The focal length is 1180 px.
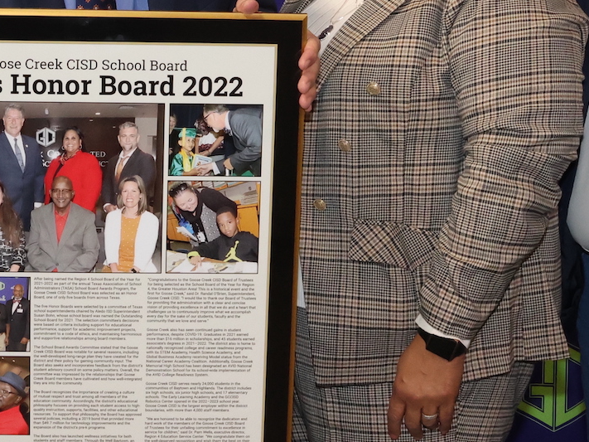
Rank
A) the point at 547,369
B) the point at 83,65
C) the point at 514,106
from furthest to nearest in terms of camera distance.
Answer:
the point at 547,369
the point at 514,106
the point at 83,65

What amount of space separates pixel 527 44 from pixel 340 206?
487 mm

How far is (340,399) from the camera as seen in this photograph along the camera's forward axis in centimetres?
244

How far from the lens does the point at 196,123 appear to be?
1.88 m

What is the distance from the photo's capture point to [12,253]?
1.89 metres

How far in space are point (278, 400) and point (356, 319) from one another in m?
0.42

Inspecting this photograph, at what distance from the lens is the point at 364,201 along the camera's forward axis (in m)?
2.39

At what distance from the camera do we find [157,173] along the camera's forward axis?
188 cm

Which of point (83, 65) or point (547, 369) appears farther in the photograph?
point (547, 369)

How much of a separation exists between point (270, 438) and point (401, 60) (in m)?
0.80

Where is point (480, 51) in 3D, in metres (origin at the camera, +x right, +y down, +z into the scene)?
(0.36, -0.33, 2.32)

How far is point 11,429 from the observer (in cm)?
196

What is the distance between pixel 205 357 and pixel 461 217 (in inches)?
24.2

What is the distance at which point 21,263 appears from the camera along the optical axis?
6.21ft

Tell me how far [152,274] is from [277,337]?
9.1 inches

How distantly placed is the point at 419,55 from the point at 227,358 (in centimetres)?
76

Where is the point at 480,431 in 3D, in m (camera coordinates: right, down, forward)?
(0.37, 0.42, 2.46)

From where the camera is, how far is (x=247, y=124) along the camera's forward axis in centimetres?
190

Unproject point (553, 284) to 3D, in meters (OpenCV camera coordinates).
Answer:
(0.54, 0.13, 2.53)

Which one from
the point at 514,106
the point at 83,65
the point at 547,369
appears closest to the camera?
the point at 83,65

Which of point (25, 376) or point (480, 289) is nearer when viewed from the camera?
point (25, 376)

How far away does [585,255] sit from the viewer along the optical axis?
2.78 metres
